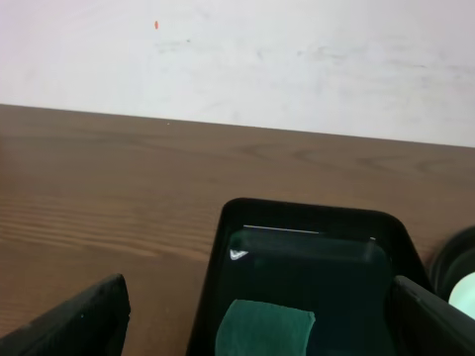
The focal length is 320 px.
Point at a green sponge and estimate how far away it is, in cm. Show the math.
Location: (265, 329)
Endpoints: (219, 327), (311, 327)
Size in pixels = 311 − 219 = 92 px
True size ≈ 6.7 cm
Depth = focal length × true size ÷ size in pixels = 320 × 6.7 ÷ 92 = 23.3 cm
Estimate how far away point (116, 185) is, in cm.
42.2
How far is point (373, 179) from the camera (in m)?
0.484
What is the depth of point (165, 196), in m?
0.410
